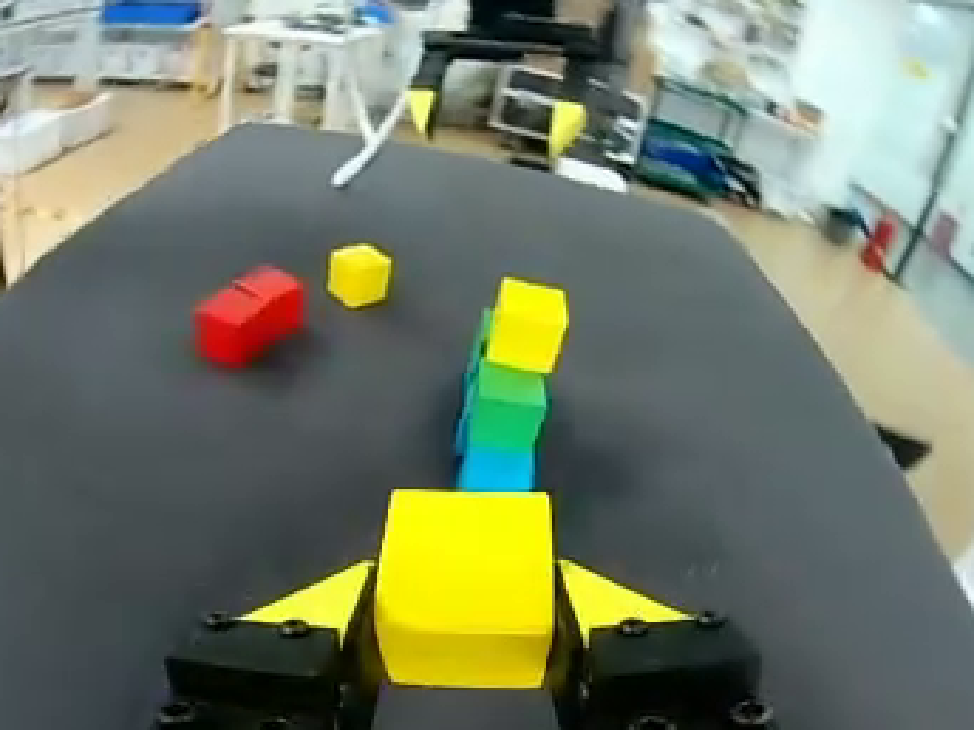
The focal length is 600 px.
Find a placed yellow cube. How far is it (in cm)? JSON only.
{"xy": [533, 309], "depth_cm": 26.5}
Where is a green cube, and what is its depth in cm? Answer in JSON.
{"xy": [508, 403], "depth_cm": 25.6}
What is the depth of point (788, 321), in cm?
56.2
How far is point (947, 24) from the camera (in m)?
3.124
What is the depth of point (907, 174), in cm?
376.4
